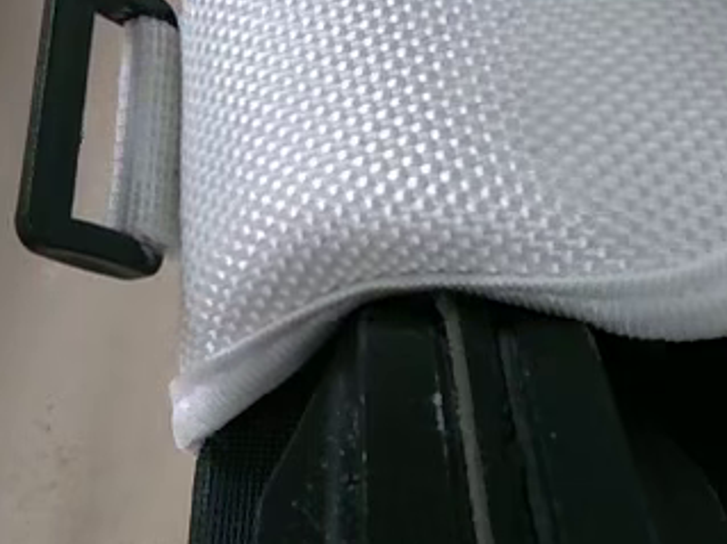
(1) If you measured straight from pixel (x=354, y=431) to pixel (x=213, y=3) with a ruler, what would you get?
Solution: 2.0 inches.
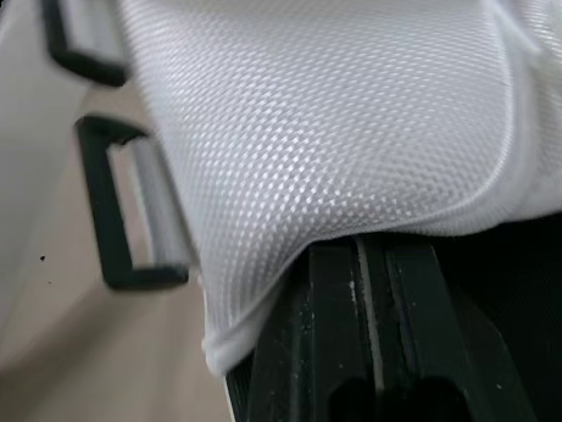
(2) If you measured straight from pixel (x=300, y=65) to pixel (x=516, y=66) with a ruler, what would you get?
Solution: 1.6 inches.
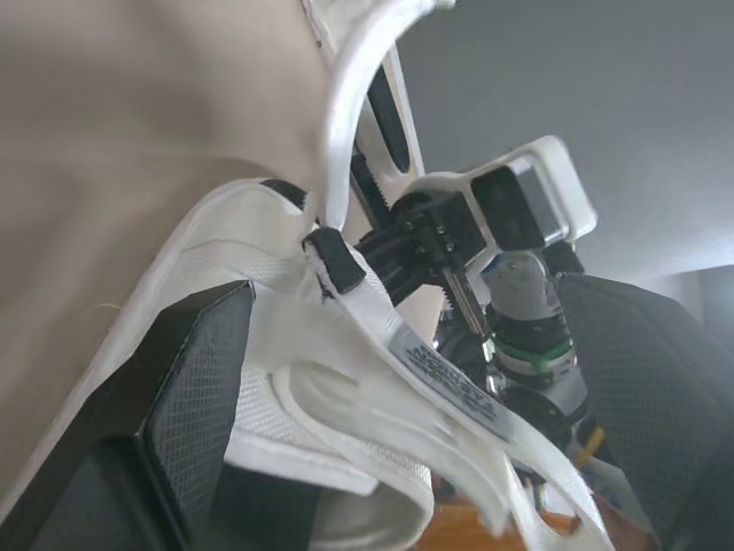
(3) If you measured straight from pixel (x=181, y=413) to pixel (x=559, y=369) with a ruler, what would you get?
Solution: 12.3 inches.
